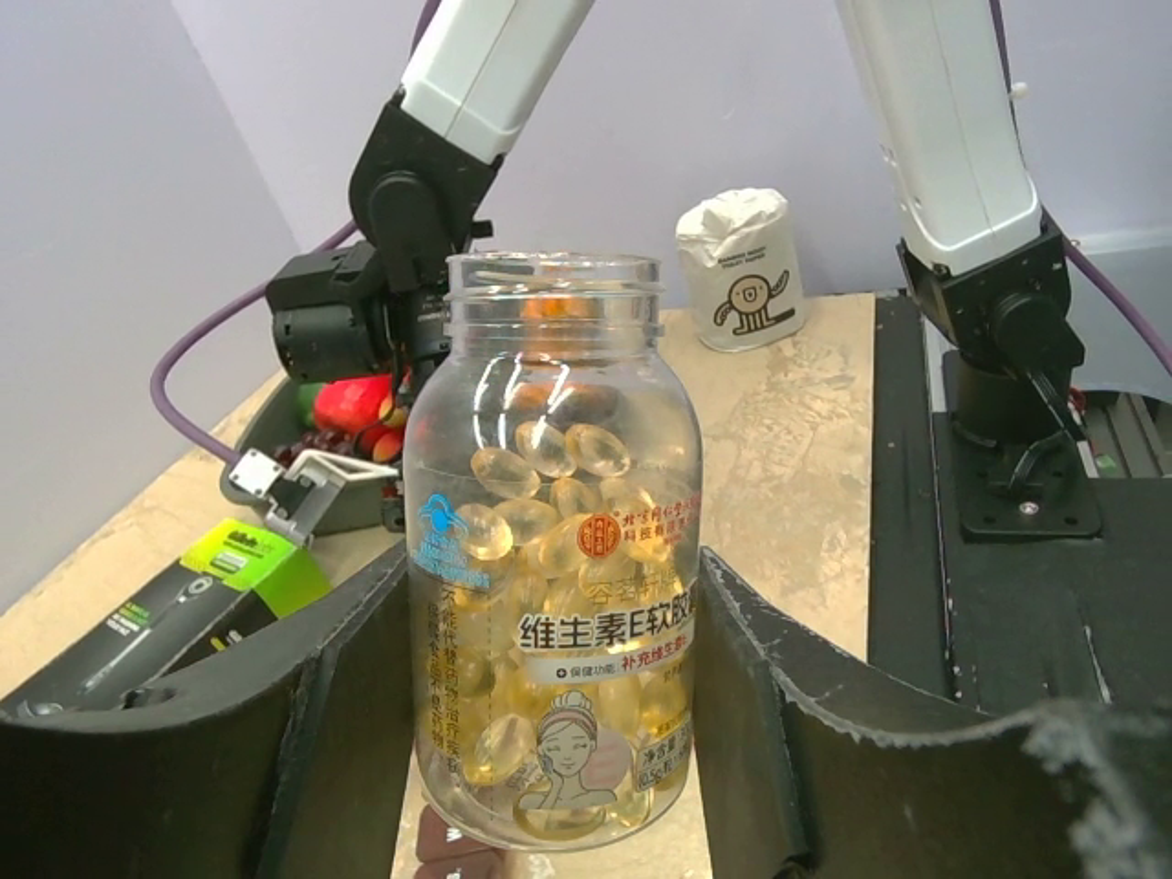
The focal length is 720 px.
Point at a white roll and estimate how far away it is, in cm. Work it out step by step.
Position in the image: (738, 270)
Endpoints: (686, 282), (797, 257)
Size in the image = sqrt((797 - 686)^2 + (282 - 257)^2) = 114 px
Real size: about 9.8 cm
Distance = focal length * real size / size in the image = 720 * 9.8 / 114 = 61.9 cm
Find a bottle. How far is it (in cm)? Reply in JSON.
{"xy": [553, 550], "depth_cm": 10.7}
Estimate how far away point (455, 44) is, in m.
0.309
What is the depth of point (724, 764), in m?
0.102
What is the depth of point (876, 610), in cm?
40.1
